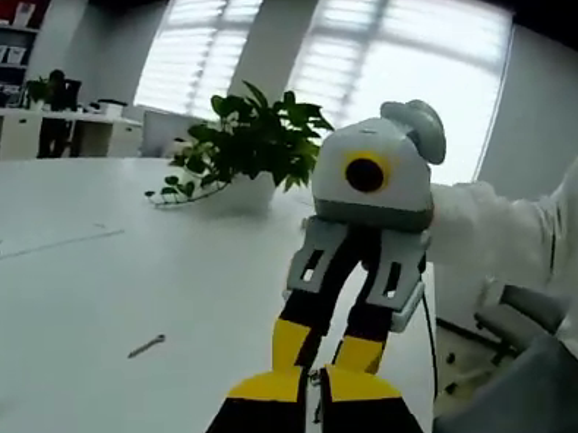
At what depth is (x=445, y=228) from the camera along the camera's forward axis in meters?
0.255

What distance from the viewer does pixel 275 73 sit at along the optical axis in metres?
2.603

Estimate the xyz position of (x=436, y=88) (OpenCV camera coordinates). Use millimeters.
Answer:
(1132, -1018, 2084)

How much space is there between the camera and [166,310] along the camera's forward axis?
353 millimetres

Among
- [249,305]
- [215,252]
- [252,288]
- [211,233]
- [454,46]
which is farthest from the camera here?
[454,46]

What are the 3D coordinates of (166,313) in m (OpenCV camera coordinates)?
(-0.152, 0.117, 0.347)

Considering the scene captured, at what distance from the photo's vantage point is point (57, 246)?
39.0 centimetres

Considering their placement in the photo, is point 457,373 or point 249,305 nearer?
point 249,305

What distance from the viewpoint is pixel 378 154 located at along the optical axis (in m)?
0.166

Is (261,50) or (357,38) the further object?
(261,50)

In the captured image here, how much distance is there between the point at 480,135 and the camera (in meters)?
1.979

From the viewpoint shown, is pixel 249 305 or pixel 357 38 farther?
pixel 357 38

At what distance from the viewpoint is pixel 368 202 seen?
18.6cm

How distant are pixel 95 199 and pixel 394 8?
2.673 m

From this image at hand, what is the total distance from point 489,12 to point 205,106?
114.14 inches

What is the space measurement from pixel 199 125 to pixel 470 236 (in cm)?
74.8

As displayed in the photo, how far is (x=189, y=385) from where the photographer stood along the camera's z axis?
25.3 centimetres

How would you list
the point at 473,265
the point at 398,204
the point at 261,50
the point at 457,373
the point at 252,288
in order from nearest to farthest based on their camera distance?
the point at 398,204, the point at 473,265, the point at 252,288, the point at 457,373, the point at 261,50

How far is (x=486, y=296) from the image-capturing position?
1679 mm

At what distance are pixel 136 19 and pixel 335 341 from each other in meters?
5.108

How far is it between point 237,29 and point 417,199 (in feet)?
11.146

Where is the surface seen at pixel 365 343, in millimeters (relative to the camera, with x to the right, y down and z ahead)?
(38, 64, 145)

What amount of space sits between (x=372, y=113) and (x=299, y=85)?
70.4cm
